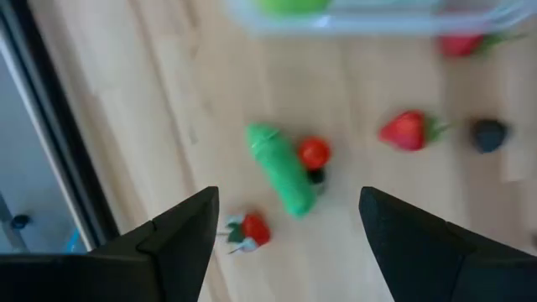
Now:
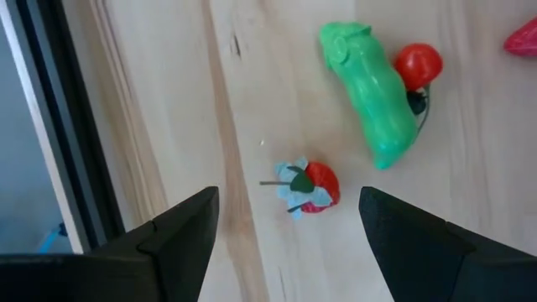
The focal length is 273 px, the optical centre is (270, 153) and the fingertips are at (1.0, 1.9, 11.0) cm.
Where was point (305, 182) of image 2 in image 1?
[238, 235]
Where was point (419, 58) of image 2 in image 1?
[311, 152]
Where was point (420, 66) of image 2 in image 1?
[314, 156]
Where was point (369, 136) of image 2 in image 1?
[282, 201]
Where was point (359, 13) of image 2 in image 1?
[276, 111]
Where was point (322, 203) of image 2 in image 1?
[251, 248]
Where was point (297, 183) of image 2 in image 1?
[232, 236]
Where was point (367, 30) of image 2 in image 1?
[274, 136]
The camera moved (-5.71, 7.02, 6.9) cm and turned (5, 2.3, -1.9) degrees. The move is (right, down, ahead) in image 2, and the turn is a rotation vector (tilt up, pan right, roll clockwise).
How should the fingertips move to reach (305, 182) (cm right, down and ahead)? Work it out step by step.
Same point in image 1: (238, 235)
Lens distortion: small
Without the rotation = (238, 235) rotated by (-5, -2.3, 1.9) degrees = (222, 261)
Parallax in x = 222 - 305 = -83 px
Pixels from centre = 222 - 270 = -48 px
Depth = (focal length * move right - pixels from centre * move ahead) / parallax = (273 * (-5.71) - (-48) * 6.9) / (-83) = (-1558.83 - (-331.2)) / (-83) = -1227.63 / (-83) = 14.8 cm
Right of the camera = (x - centre x) * depth / focal length = (305 - 270) * 14.8 / 273 = 1.9 cm
Down from the camera = (y - centre y) * depth / focal length = (182 - 153) * 14.8 / 273 = 1.6 cm
From the fingertips = (right, down, depth) - fingertips = (1.9, 1.6, 14.8) - (1.0, 1.9, 11.0) = (0.9, -0.3, 3.8) cm
Would the fingertips close on that exact spot? no
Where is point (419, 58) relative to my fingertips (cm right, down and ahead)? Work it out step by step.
Same point in image 1: (311, 152)
Lens distortion: small
Without the rotation = (311, 152) rotated by (-5, -2.3, 1.9) degrees = (300, 177)
Parallax in x = 300 - 419 = -119 px
Pixels from centre = 300 - 270 = 30 px
Depth = (focal length * move right - pixels from centre * move ahead) / parallax = (273 * (-5.71) - 30 * 6.9) / (-119) = (-1558.83 - 207) / (-119) = -1765.83 / (-119) = 14.8 cm
Right of the camera = (x - centre x) * depth / focal length = (419 - 270) * 14.8 / 273 = 8.1 cm
Down from the camera = (y - centre y) * depth / focal length = (58 - 153) * 14.8 / 273 = -5.2 cm
From the fingertips = (right, down, depth) - fingertips = (8.1, -5.2, 14.8) - (1.0, 1.9, 11.0) = (7.1, -7.1, 3.8) cm
Would the fingertips close on that exact spot? no
